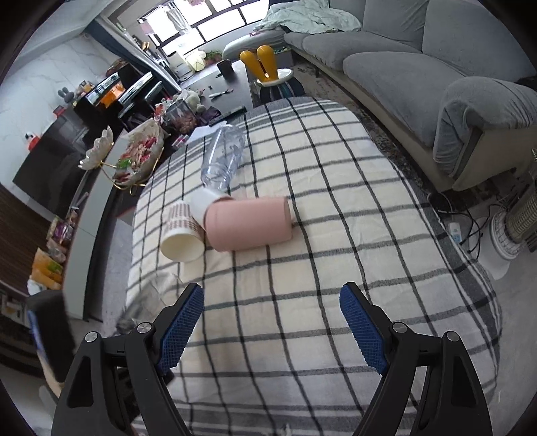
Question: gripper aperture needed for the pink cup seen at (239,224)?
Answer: 64mm

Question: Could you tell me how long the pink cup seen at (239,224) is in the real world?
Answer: 111mm

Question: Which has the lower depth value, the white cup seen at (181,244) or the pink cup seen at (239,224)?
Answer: The pink cup

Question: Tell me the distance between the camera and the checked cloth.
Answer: 225mm

